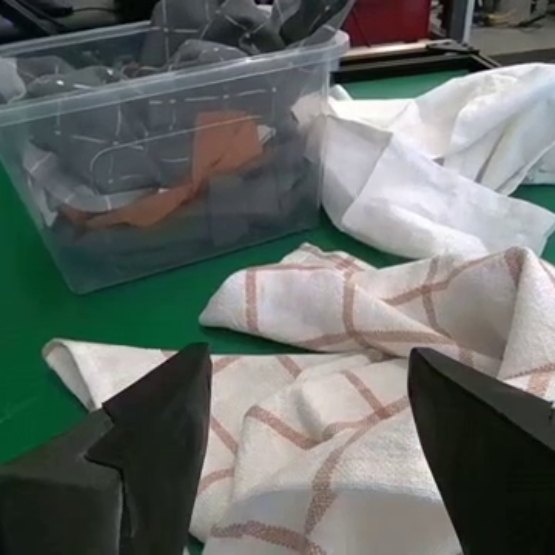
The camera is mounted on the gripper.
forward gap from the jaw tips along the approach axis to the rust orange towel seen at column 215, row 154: 260 mm.
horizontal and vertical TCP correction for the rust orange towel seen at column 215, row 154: Left by 41 mm; up by 14 mm.
